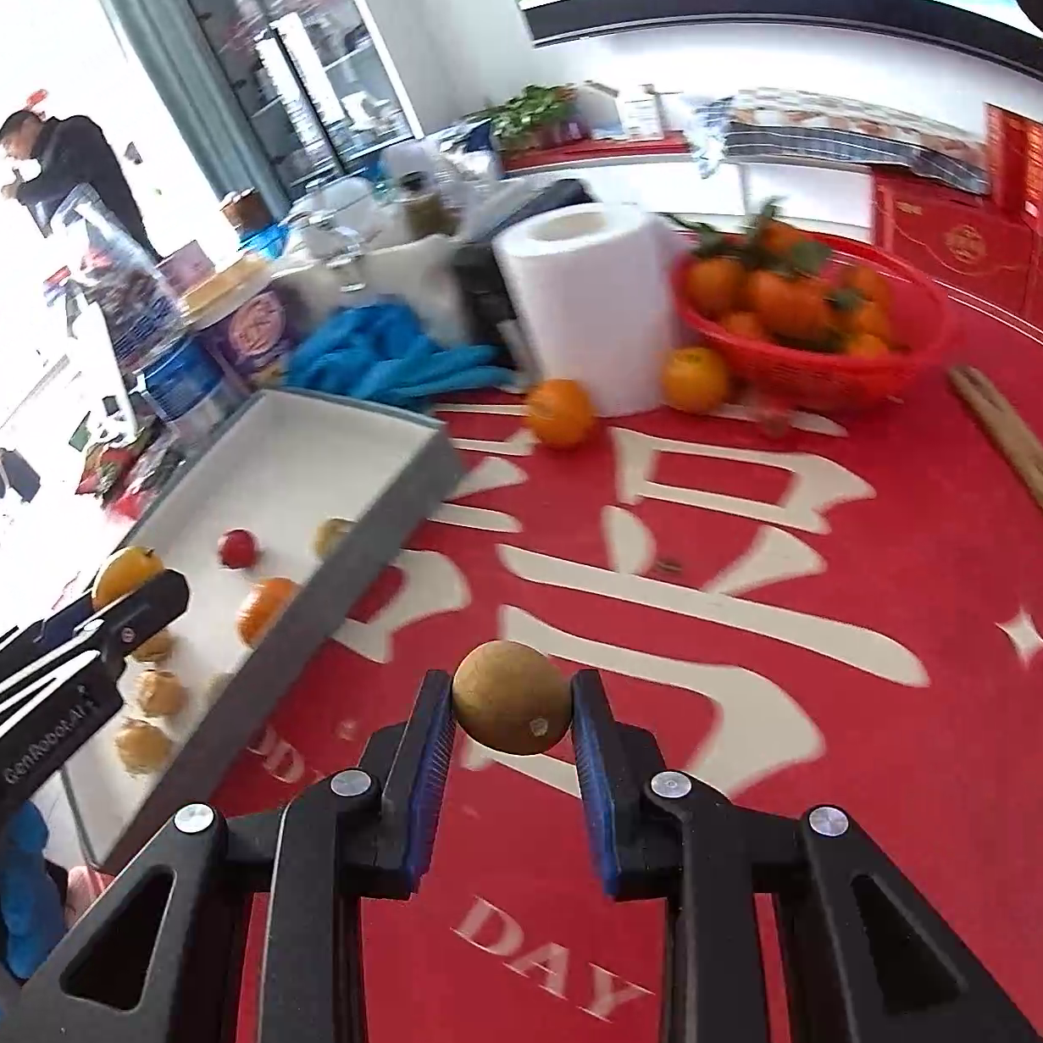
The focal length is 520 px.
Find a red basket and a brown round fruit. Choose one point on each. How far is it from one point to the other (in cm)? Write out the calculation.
Red basket: at (822, 370), depth: about 19.3 cm
Brown round fruit: at (513, 709), depth: about 10.4 cm
Gap in the image plane: about 17.7 cm
Depth gap = 19.3 - 10.4 = 8.9 cm
Straight-line distance = sqrt(gap in the image plane^2 + depth gap^2) = sqrt(17.7^2 + 8.9^2) = 19.8 cm
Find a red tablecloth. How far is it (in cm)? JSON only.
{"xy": [805, 650], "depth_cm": 16.9}
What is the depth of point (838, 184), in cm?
94.1
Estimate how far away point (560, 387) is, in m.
0.249
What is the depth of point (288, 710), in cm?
22.0
